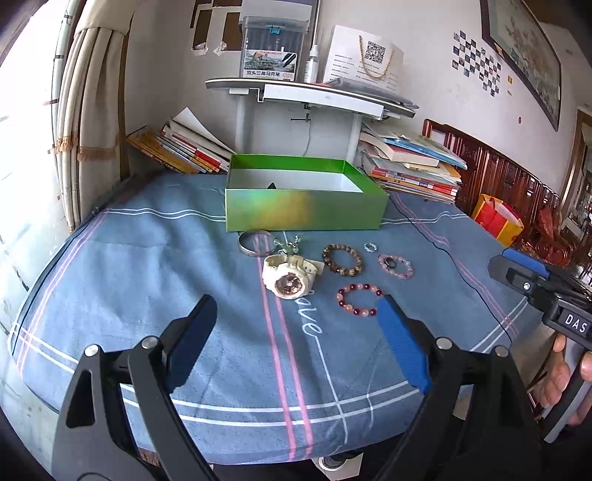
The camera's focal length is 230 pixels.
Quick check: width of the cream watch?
5.8 centimetres
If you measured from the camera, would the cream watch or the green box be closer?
the cream watch
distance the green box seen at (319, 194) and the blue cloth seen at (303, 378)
25.5 centimetres
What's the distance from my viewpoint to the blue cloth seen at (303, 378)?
17.3 centimetres
